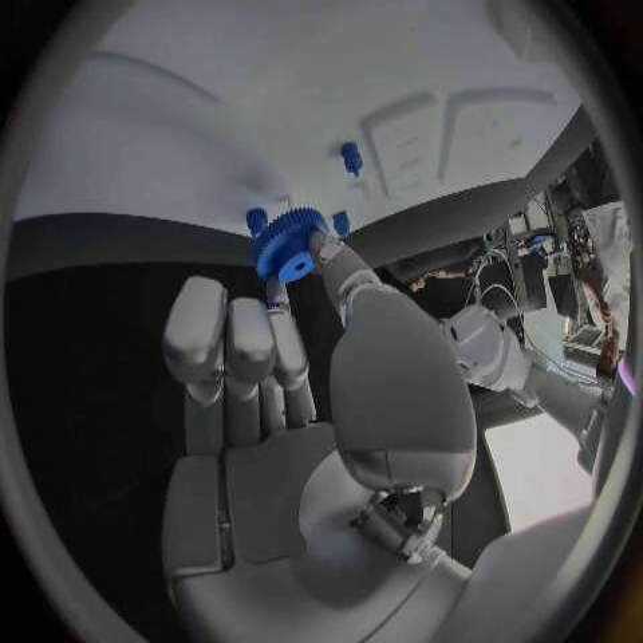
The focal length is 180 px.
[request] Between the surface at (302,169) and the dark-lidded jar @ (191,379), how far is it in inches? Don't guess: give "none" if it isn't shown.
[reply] none
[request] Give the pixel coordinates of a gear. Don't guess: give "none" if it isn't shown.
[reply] (284,245)
